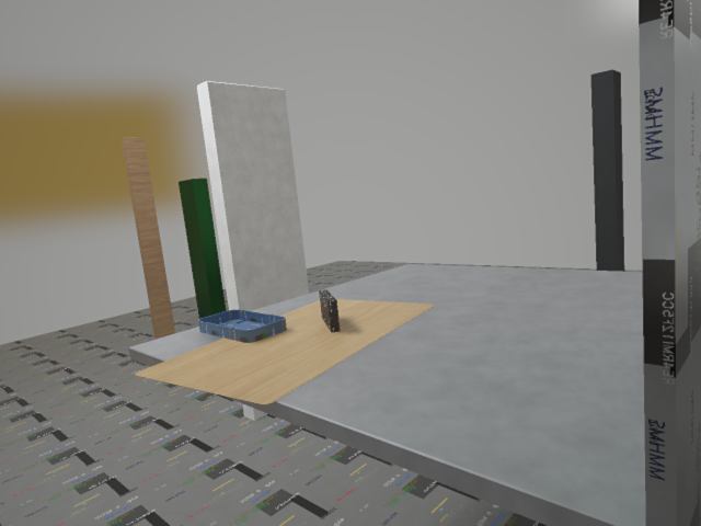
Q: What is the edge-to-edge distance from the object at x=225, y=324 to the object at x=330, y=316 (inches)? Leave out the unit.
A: 3
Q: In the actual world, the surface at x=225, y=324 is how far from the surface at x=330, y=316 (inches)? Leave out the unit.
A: 12
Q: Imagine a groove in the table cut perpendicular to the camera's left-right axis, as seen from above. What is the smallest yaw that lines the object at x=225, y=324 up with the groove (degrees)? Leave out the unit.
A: 47
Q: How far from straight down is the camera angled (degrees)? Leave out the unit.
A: 82
